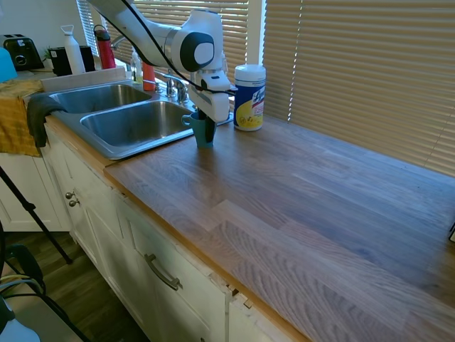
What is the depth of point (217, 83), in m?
0.695
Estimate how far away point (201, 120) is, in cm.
84.0
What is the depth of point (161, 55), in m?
0.632
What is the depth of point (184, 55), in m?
0.602
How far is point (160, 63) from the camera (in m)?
0.658
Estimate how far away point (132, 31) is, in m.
0.601
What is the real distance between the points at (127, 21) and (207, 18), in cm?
17.7
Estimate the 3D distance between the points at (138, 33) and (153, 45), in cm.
3.9
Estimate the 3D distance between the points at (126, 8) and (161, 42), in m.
0.151
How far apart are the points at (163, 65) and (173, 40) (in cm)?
7.6
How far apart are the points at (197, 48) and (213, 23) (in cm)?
9.0
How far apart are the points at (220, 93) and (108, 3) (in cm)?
32.3
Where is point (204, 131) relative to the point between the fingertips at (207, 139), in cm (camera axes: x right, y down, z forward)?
-0.9, -2.4, 0.1
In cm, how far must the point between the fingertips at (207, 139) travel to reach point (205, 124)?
4.6
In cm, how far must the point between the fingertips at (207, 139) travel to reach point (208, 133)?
5.0
